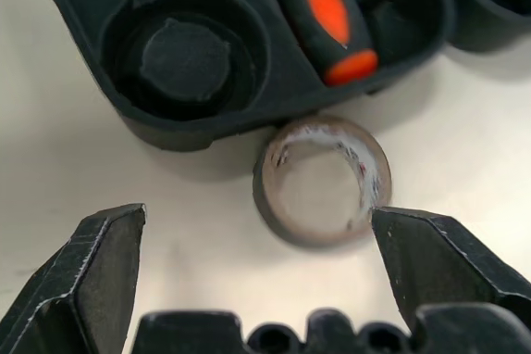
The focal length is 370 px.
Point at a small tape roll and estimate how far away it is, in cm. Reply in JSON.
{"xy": [309, 137], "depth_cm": 14.0}
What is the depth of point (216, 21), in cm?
13.8
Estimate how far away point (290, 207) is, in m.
0.134
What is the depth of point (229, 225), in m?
0.133
